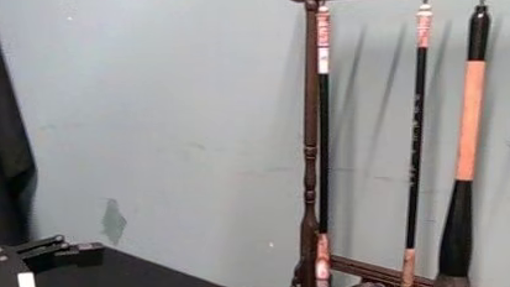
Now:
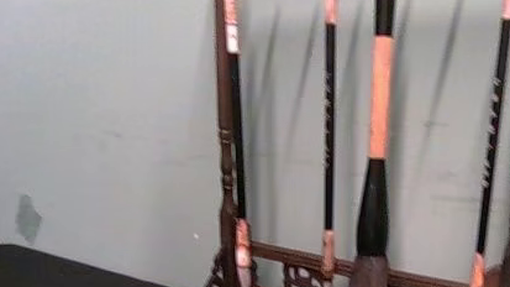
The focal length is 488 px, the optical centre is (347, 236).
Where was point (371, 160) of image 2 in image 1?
[457, 181]
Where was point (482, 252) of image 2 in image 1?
out of view
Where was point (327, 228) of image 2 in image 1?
[409, 246]
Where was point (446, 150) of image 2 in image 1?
out of view
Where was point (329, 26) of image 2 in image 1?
[421, 49]
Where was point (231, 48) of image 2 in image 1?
[321, 69]
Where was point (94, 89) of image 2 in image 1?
[182, 103]
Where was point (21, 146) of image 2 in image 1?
[112, 154]
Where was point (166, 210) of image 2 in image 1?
[244, 219]
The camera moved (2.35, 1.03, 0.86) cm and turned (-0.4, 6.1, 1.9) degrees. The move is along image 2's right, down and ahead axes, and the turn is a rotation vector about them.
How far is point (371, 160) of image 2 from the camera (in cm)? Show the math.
In image 1: (457, 181)
Lens distortion: small
With the camera's turn undone = (457, 181) rotated by (0.4, -6.1, -1.9) degrees = (402, 176)
Disparity in x = 402 - 371 = 31 px
Pixels from centre = 402 - 347 = 55 px
Depth = (focal length * move right - pixels from centre * move ahead) / disparity = (488 * 2.35 - 55 * 0.86) / 31 = (1146.8 - 47.3) / 31 = 1099.5 / 31 = 35.5 cm
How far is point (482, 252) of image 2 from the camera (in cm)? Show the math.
In image 1: out of view, so can't triangulate
Estimated depth ≈ 34.0 cm
